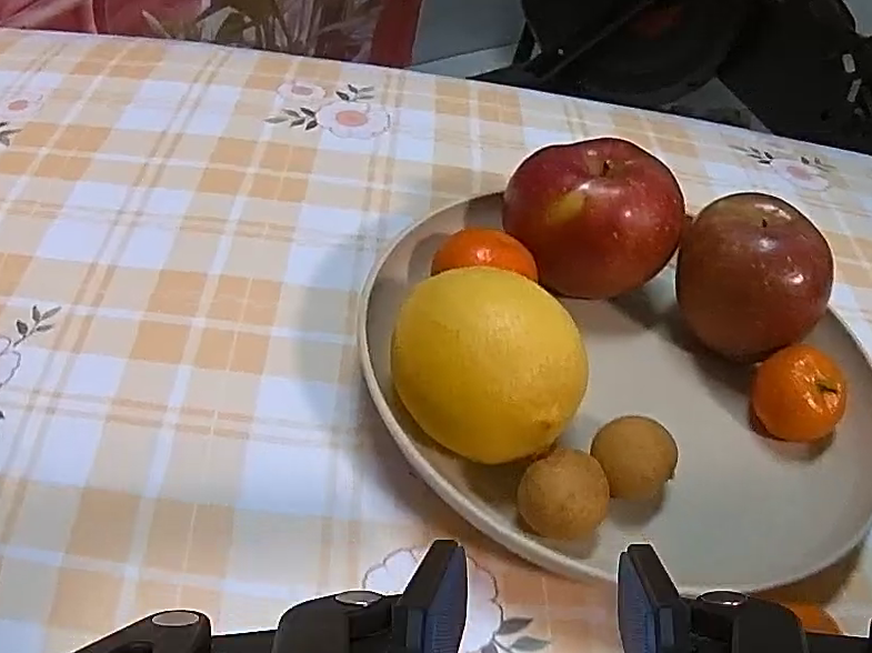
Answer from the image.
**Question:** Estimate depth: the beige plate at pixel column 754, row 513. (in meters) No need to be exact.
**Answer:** About 0.27 meters.

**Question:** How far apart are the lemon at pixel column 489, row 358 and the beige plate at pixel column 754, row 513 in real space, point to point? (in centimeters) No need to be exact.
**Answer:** About 11 centimeters.

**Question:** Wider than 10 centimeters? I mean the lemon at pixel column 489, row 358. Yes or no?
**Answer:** No.

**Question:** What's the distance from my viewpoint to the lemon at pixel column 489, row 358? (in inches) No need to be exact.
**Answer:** About 9 inches.

